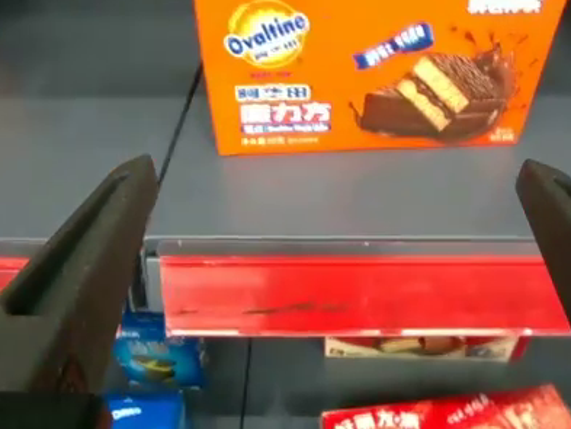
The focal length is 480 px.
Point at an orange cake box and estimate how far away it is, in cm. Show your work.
Position in the image: (377, 44)
Edges: (202, 53), (550, 44)
Apparent size = √((550 - 202)² + (53 - 44)²) = 348 px
Real size ≈ 17.4 cm
Distance from the camera = focal length · real size / apparent size = 480 · 17.4 / 348 = 24.0 cm
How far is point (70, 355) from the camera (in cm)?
7.5
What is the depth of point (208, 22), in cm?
22.7
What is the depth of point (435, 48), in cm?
24.0
